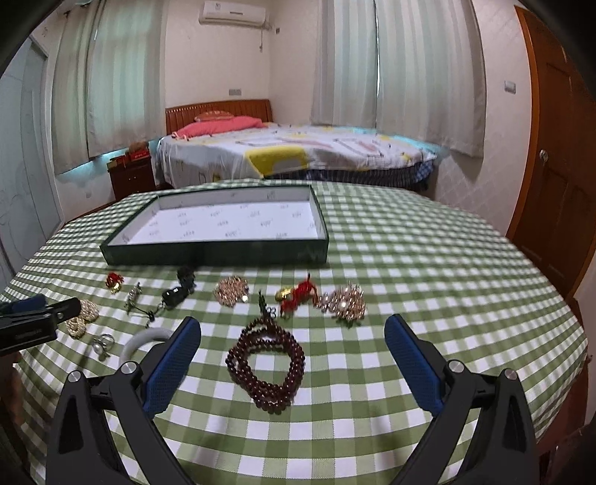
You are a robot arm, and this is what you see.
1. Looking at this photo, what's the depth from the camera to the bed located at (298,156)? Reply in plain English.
The camera is separated from the bed located at (298,156) by 70.0 centimetres.
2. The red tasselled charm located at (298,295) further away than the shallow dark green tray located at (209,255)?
No.
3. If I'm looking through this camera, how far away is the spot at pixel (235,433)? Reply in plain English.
The spot at pixel (235,433) is at a depth of 11.5 centimetres.
